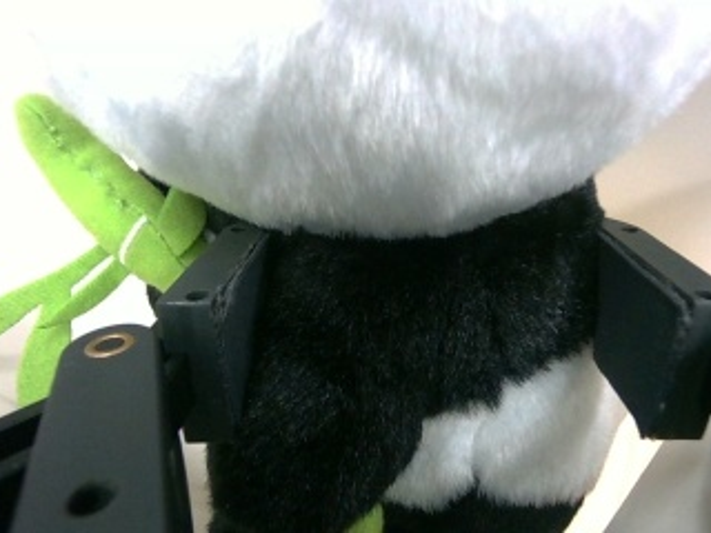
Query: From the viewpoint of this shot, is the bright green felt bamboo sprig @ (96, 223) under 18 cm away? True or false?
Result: True
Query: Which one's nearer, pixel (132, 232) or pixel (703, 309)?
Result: Pixel (703, 309)
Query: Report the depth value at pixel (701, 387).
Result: 6.6 cm
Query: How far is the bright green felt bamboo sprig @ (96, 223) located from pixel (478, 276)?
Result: 8.0 cm
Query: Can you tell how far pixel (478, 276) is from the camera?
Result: 7.9 cm
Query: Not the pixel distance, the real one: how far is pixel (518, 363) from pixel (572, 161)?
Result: 3.4 cm
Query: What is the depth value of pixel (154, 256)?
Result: 10.5 cm
